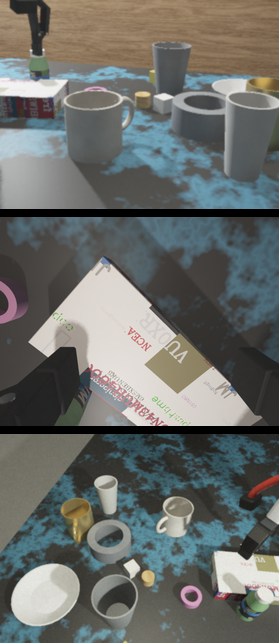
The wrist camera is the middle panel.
lateral correction for the roll of tape near [14, 299] = left
remaining stroke from the gripper tips to the roll of tape near [14, 299] (centimetres) = 8.9
